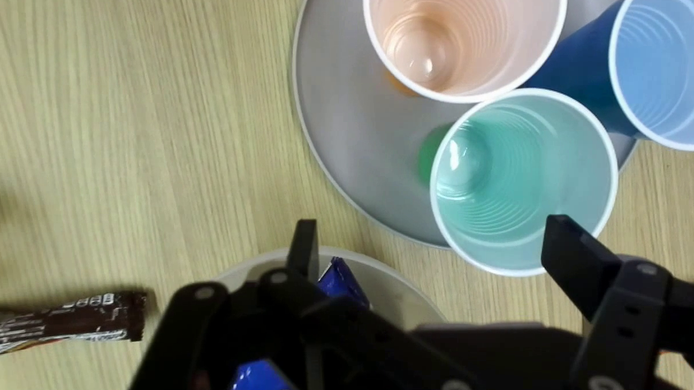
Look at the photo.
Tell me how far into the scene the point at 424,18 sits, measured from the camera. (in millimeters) 307 millimeters
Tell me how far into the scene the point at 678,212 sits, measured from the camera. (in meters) 0.342 meters
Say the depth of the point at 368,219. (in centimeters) 33.0 centimeters
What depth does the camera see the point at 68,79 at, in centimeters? 30.4 centimeters
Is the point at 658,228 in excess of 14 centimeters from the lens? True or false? true
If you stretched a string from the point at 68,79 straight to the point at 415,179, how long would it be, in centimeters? 26.3 centimeters
